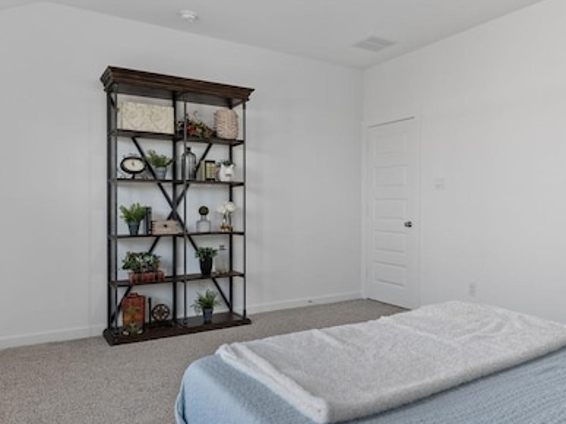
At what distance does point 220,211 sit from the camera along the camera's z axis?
179 inches

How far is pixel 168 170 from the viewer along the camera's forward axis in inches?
174

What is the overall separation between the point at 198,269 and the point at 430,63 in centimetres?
302

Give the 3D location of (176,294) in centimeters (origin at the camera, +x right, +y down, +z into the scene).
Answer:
(-93, 73, 440)

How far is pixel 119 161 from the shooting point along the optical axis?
4.23m

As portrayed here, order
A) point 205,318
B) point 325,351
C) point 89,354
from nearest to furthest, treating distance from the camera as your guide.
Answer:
point 325,351
point 89,354
point 205,318

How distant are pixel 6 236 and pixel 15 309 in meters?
0.57

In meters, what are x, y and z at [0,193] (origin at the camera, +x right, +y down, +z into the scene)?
(-2.13, -0.14, 3.89)

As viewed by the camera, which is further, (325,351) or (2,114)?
(2,114)

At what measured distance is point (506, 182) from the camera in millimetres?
3959

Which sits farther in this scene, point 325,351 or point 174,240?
point 174,240

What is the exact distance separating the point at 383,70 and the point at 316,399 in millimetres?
4642

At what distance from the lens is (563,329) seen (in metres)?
1.85

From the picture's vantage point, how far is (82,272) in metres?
4.16

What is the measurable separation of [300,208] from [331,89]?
54.4 inches

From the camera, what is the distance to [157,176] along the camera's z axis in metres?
4.21

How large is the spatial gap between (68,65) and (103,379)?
2.51m

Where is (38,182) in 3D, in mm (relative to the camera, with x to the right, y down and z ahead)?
(-1909, -237, 4005)

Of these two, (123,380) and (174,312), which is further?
(174,312)

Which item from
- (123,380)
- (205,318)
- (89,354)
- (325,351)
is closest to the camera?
(325,351)

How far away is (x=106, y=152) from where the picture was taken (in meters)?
4.22

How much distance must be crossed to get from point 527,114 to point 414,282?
1.97 m

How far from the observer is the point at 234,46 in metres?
4.81
